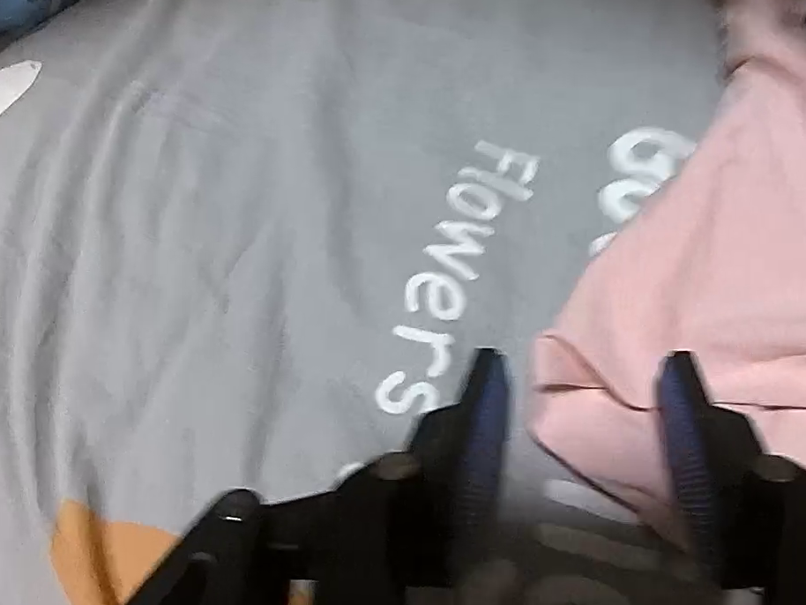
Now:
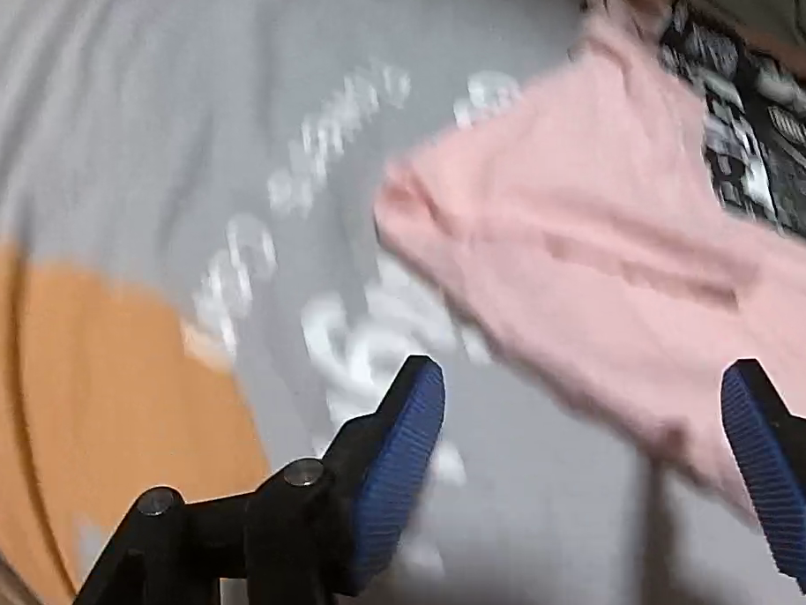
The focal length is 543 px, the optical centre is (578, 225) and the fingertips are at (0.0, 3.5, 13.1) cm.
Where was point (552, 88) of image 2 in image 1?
[720, 143]
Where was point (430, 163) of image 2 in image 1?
[592, 312]
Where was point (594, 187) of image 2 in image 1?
[804, 295]
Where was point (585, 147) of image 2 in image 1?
[780, 229]
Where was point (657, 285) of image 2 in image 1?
out of view
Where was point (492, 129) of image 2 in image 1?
[659, 230]
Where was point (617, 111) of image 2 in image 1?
[804, 158]
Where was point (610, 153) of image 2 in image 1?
out of view
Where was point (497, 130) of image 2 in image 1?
[666, 231]
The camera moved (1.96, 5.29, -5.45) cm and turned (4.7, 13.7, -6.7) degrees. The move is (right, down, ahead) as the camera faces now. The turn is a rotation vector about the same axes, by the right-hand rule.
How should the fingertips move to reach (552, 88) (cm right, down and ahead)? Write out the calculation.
Same point in image 1: (720, 143)
Lens distortion: small
Without the rotation = (720, 143) rotated by (-4.7, -13.7, 6.7) degrees = (592, 199)
Shift in y = 199 − 88 = 111 px
Pixels from centre = 199 − 225 = -26 px
Depth = (focal length × move down − pixels from centre × move ahead) ÷ shift = (543 × 5.29 − (-26) × (-5.45)) ÷ 111 = (2872.47 − 141.7) ÷ 111 = 2730.77 ÷ 111 = 24.6 cm
Right of the camera = (x − centre x) × depth ÷ focal length = (552 − 578) × 24.6 ÷ 543 = -1.2 cm
Down from the camera = (y − centre y) × depth ÷ focal length = (88 − 225) × 24.6 ÷ 543 = -6.2 cm
From the fingertips = (right, down, depth) − fingertips = (-1.2, -6.2, 24.6) − (0.0, 3.5, 13.1) = (-1.2, -9.7, 11.5) cm
If I closed now, would that point be between the fingertips? no
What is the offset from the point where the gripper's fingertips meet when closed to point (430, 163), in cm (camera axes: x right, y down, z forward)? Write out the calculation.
Same point in image 1: (592, 312)
Lens distortion: small
Without the rotation = (592, 312) rotated by (-4.7, -13.7, 6.7) degrees = (446, 355)
Shift in y = 355 − 163 = 192 px
Pixels from centre = 355 − 225 = 130 px
Depth = (focal length × move down − pixels from centre × move ahead) ÷ shift = (543 × 5.29 − 130 × (-5.45)) ÷ 192 = (2872.47 − (-708.5)) ÷ 192 = 3580.97 ÷ 192 = 18.7 cm
Right of the camera ≈ -5.2 cm
Down from the camera ≈ -2.2 cm
From the fingertips = (right, down, depth) − fingertips = (-5.2, -2.2, 18.7) − (0.0, 3.5, 13.1) = (-5.2, -5.7, 5.6) cm
If I closed now, would that point be between the fingertips? no
